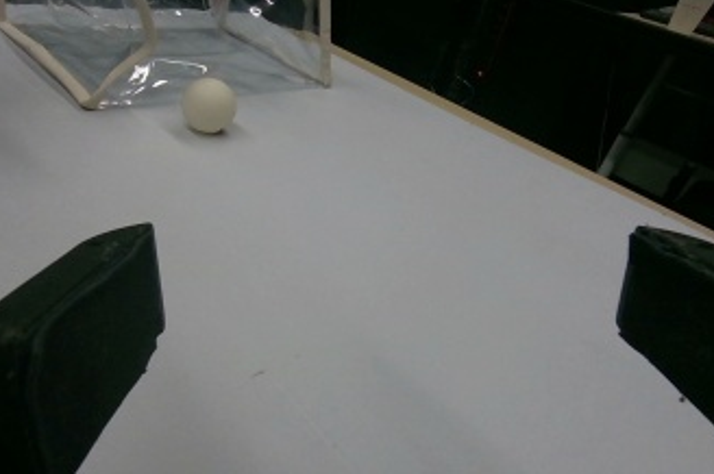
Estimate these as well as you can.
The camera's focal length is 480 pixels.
Which way does the bag @ x=114, y=25 travel if it's shoved outward, away from the photo's middle, right or left?
(1) right
(2) left
(2)
With x increasing rightward, is the step dx from the image centre to the white ball positive?
(1) yes
(2) no
(2)
